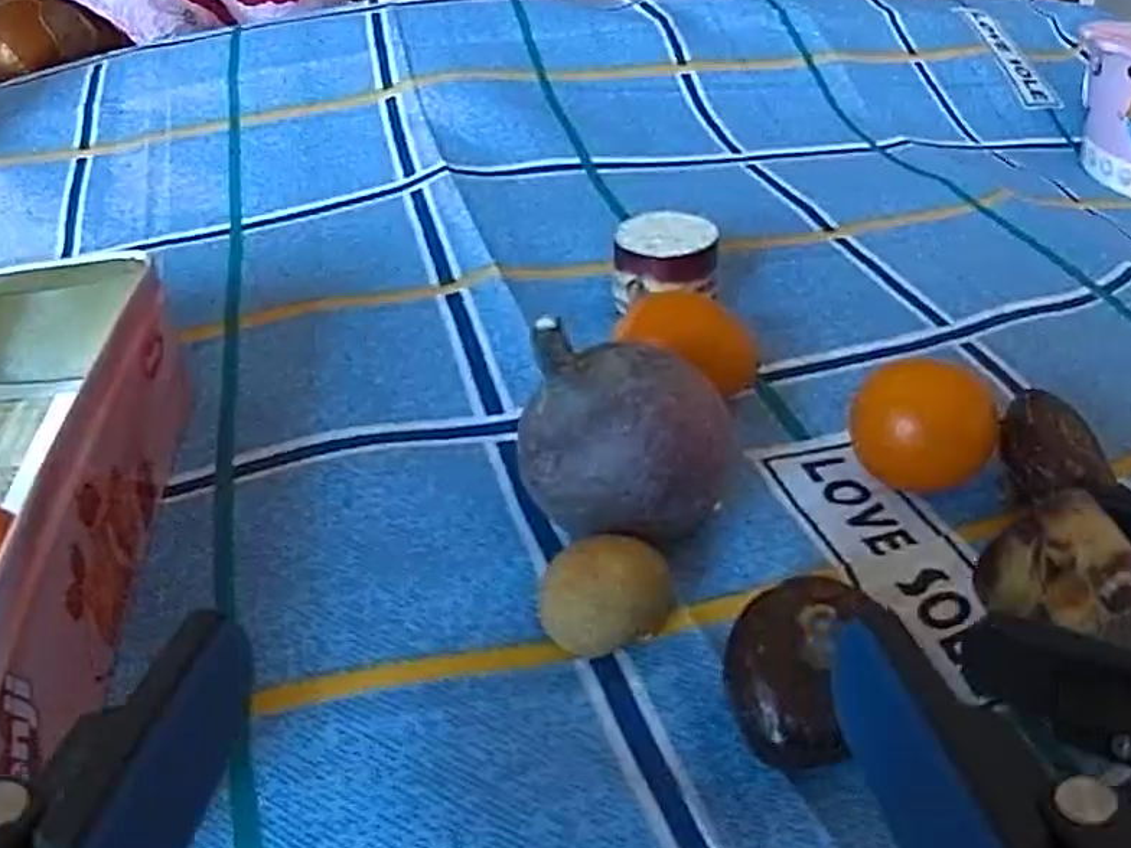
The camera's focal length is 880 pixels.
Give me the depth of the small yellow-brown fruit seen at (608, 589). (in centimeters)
17.0 centimeters
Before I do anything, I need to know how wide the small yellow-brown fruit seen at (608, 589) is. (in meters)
0.027 meters
